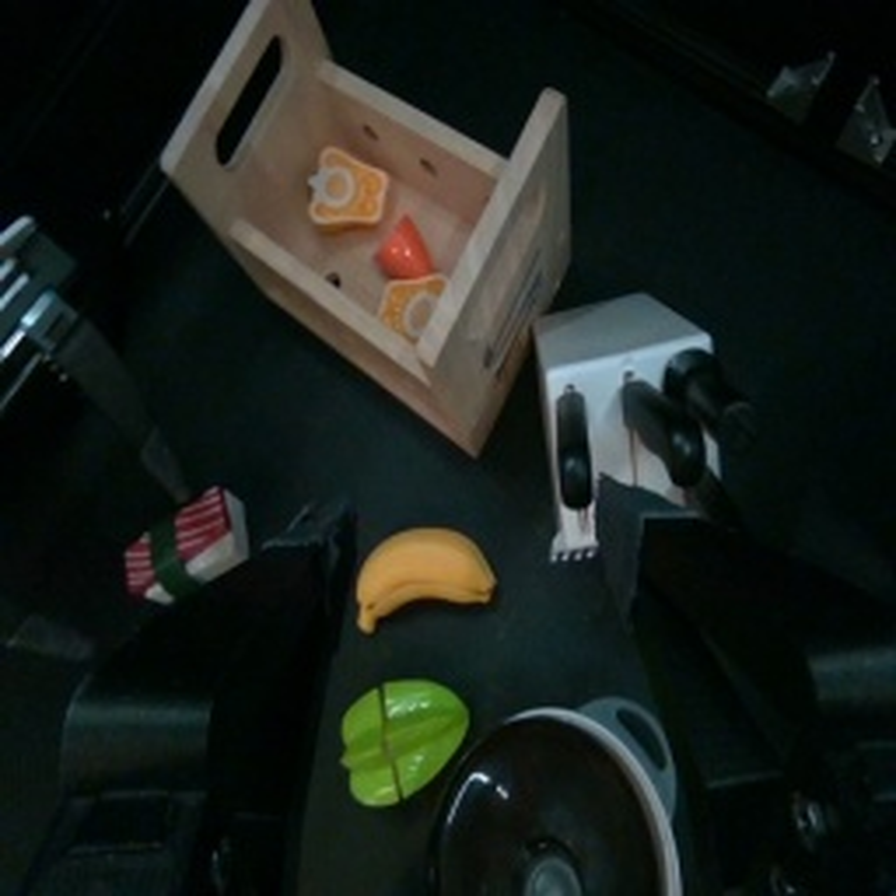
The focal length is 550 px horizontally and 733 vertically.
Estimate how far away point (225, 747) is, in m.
0.076
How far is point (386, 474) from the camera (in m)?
0.384
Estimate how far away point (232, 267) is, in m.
0.458
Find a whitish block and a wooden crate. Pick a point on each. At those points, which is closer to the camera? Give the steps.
Whitish block: at (621, 362), depth ~ 24.3 cm
Wooden crate: at (442, 222), depth ~ 40.2 cm
Compare the depths: 24.3 < 40.2
Closer: whitish block
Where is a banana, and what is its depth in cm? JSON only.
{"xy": [428, 572], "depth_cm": 33.5}
